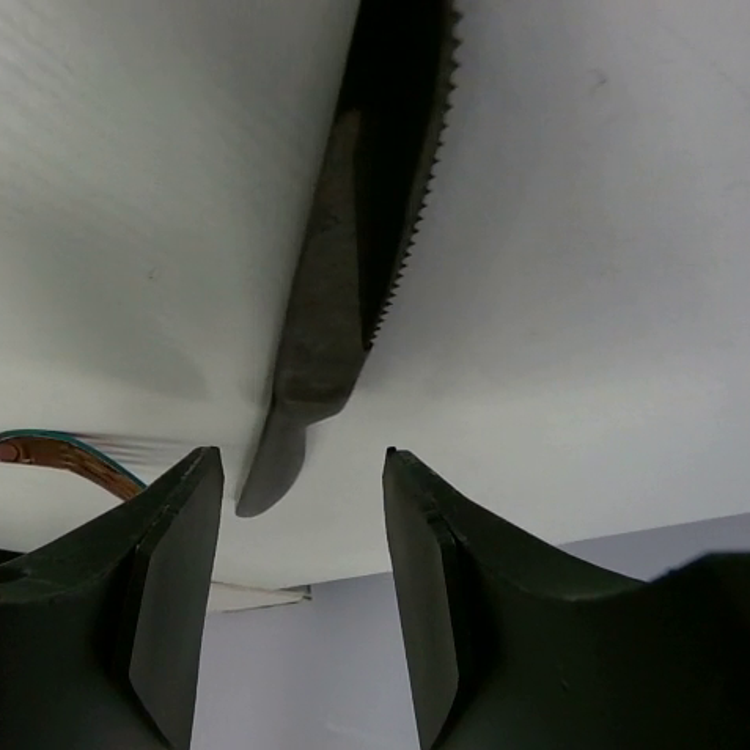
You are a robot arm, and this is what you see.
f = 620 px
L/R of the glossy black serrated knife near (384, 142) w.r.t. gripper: Right.
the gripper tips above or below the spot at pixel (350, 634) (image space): Above.
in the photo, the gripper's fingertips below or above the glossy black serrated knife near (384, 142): Below.
